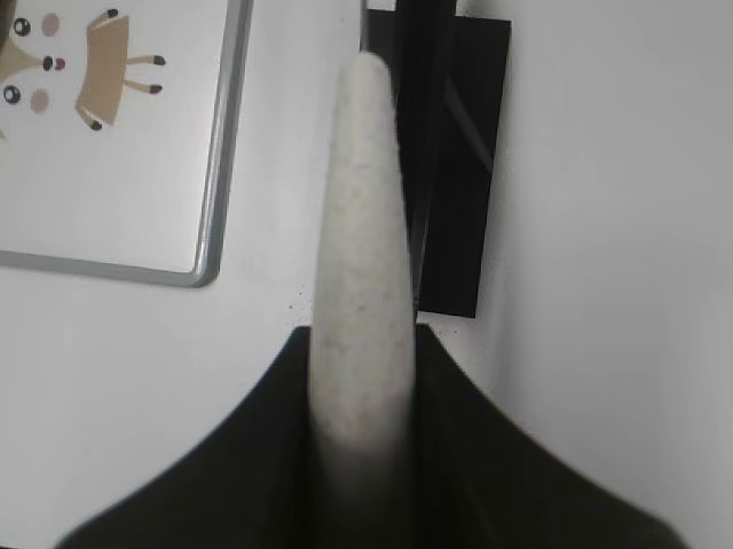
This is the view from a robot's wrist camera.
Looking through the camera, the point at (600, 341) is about 28.4 cm away.
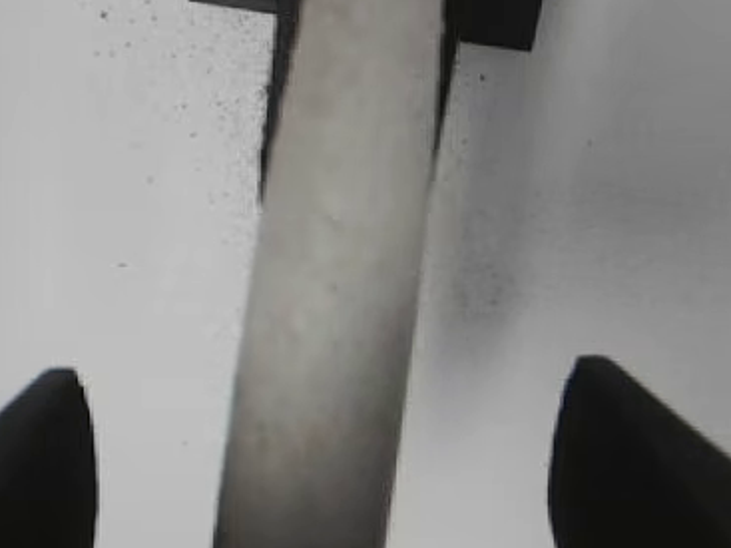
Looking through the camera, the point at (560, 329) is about 25.4 cm away.
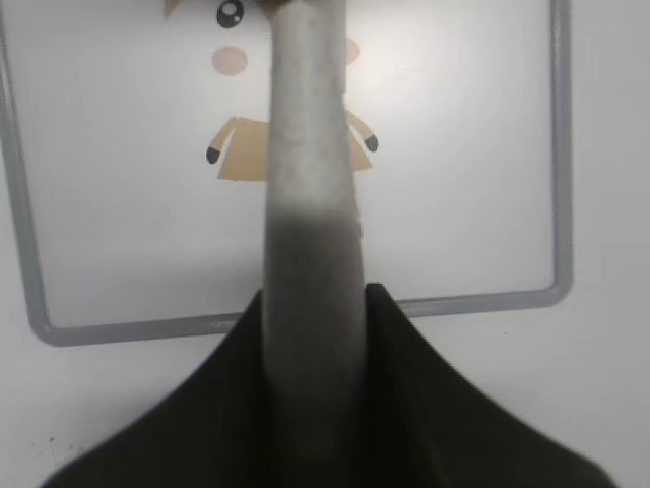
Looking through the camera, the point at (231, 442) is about 6.3 cm away.
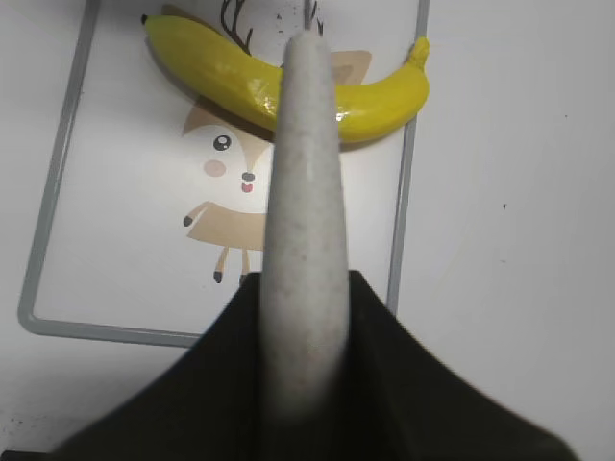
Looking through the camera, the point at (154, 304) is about 27.4 cm away.
